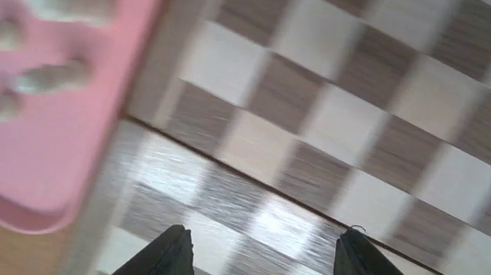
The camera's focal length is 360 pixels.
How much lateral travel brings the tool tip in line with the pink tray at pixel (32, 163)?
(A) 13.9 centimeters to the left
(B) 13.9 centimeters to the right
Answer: A
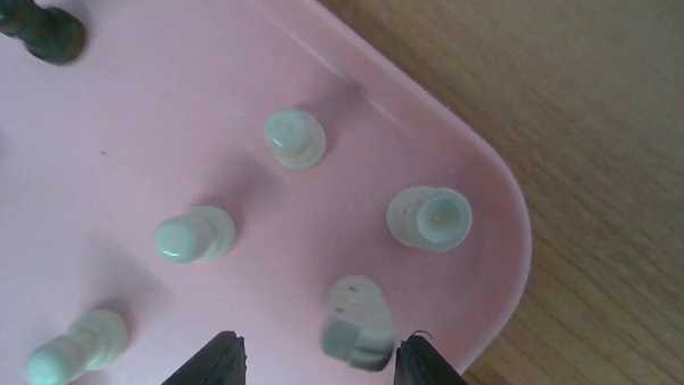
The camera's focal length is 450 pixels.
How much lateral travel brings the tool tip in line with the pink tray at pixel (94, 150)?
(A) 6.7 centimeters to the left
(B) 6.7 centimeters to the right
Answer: A
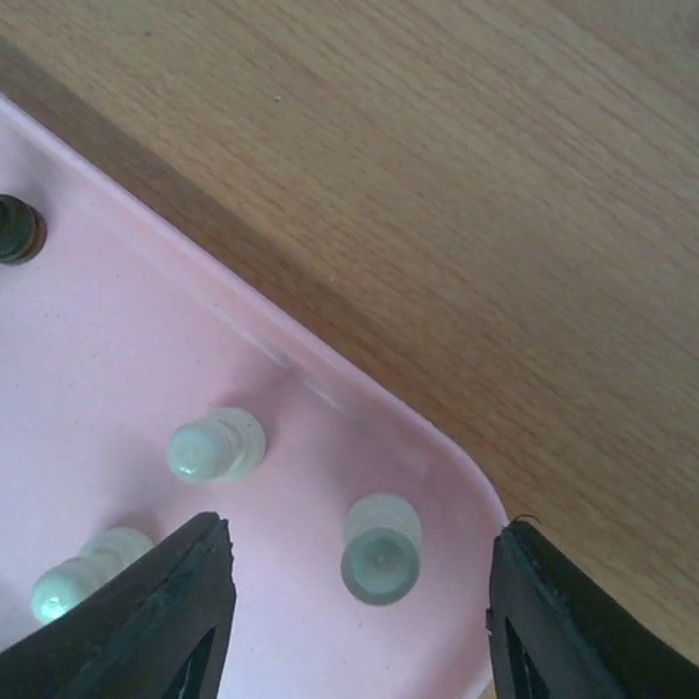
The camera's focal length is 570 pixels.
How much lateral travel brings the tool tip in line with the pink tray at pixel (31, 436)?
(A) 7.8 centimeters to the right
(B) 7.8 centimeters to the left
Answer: B
